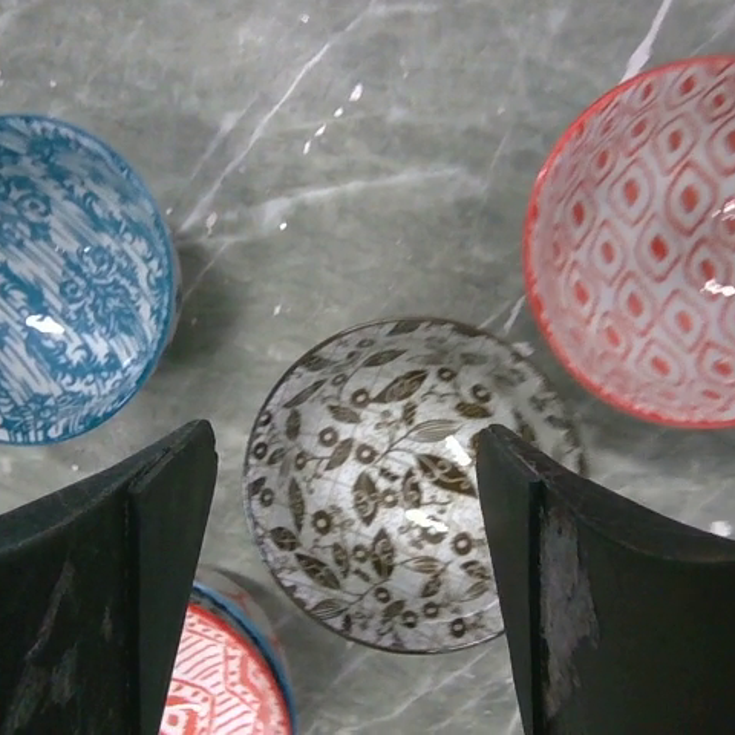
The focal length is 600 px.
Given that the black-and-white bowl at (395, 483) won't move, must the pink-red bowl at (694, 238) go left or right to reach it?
left
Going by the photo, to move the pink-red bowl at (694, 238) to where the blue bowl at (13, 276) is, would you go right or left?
left
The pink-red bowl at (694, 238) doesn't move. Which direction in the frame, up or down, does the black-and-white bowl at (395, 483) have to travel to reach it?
up
